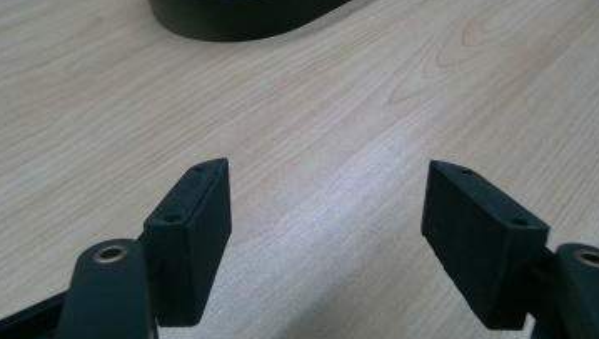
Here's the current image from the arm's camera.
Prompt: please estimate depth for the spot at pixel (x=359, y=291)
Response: About 0.135 metres.

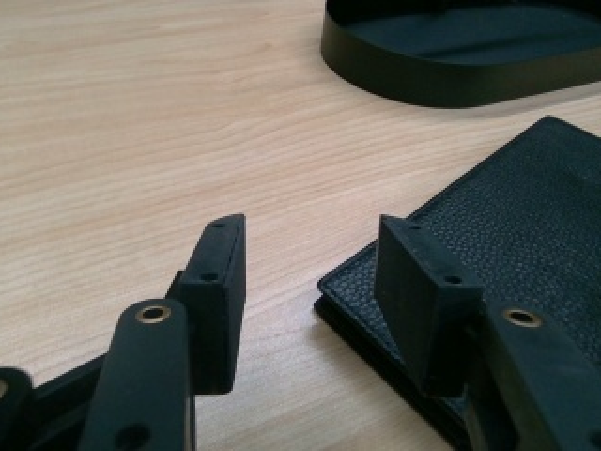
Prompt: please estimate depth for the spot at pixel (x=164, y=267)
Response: About 0.164 metres.

